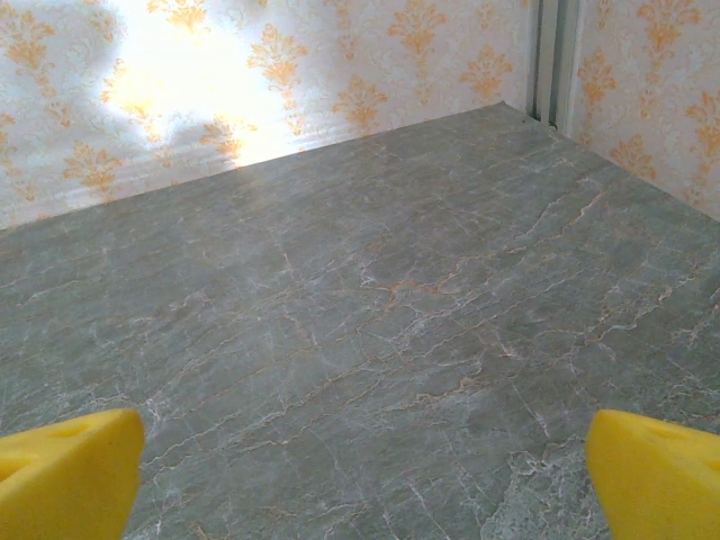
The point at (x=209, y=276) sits 32 cm from the camera.
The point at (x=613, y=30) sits 39 cm from the camera.
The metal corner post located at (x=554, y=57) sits 45 cm from the camera.
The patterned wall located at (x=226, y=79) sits 43 cm from the camera.
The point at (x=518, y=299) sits 25 cm from the camera.
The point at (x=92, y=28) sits 39 cm from the camera.
